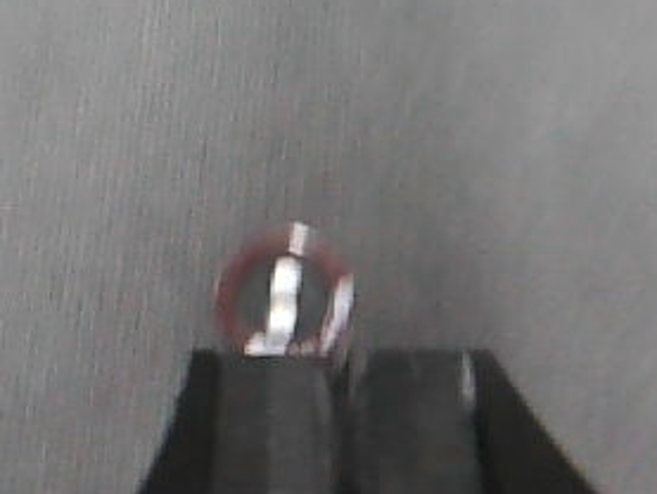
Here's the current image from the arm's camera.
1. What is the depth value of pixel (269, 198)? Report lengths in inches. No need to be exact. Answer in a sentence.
Pixel (269, 198) is at a depth of 12 in.
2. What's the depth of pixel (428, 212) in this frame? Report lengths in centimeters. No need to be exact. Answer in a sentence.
The range from the camera to pixel (428, 212) is 30 cm.
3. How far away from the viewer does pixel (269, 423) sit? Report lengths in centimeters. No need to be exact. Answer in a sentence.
Looking through the camera, pixel (269, 423) is about 10 cm away.
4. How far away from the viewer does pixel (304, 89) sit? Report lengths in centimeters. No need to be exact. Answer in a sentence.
The depth of pixel (304, 89) is 31 cm.
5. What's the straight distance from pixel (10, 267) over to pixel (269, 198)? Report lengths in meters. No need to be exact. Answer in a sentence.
In the real scene, pixel (10, 267) and pixel (269, 198) are separated by 0.07 m, point to point.
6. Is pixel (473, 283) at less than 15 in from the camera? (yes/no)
Yes.
